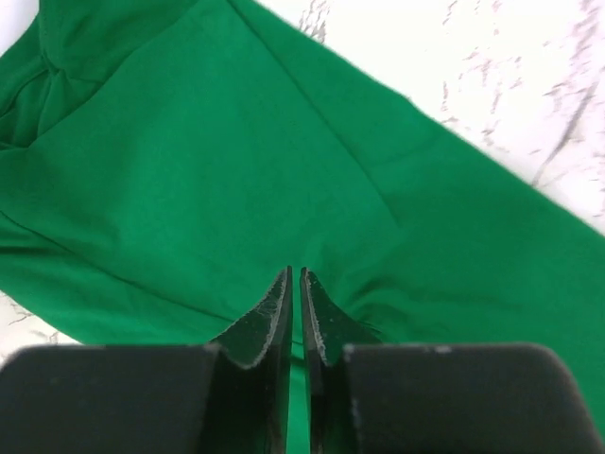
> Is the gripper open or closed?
The gripper is nearly closed, with only a narrow gap between its fingers.
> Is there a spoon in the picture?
No, there is no spoon in the picture.
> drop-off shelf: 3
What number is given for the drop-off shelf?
The drop-off shelf is number 3.
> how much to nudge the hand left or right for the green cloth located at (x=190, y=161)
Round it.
Left 6 cm.
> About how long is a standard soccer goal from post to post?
A standard soccer goal is about 7.32 metres wide between the posts.
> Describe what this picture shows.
A dark gripper points toward a creased green cloth spread over a white surface with worn, greyish marks.
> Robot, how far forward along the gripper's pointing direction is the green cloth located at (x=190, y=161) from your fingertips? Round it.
Around 8 cm.
